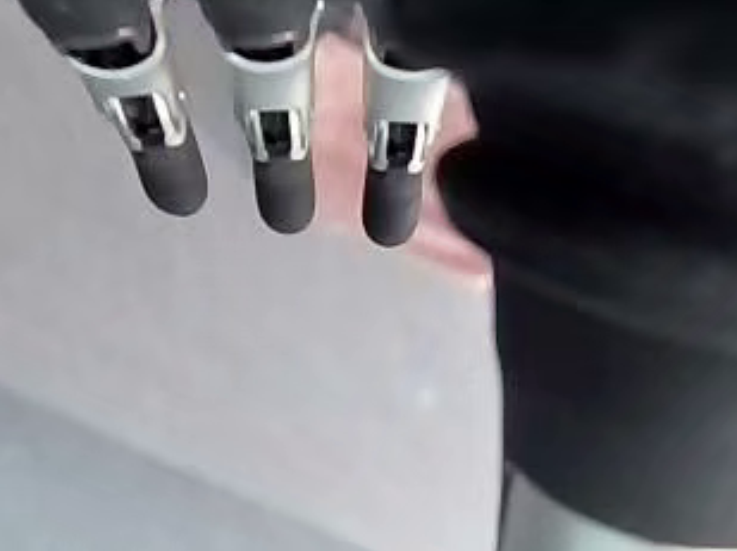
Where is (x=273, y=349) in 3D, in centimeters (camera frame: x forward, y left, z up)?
(114.8, 15.3, -11.9)

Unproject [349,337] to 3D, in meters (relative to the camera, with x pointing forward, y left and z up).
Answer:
(1.111, 0.030, -0.096)

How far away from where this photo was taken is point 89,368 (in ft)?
4.079

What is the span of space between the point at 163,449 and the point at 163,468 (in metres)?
0.035

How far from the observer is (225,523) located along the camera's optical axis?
1231 millimetres

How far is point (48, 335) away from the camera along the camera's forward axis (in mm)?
1230

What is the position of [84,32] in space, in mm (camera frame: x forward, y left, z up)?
(127, 47, 40)

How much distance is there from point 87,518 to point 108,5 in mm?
1182

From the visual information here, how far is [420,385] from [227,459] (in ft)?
1.306

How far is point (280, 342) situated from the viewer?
114.0cm

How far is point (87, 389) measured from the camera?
4.158 ft

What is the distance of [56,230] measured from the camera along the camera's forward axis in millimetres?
1137

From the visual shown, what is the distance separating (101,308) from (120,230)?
15.3 cm

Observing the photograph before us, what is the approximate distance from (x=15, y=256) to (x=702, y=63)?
1232mm

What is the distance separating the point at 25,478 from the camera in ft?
3.765

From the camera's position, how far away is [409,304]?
42.04 inches

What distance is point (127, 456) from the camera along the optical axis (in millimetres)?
1269
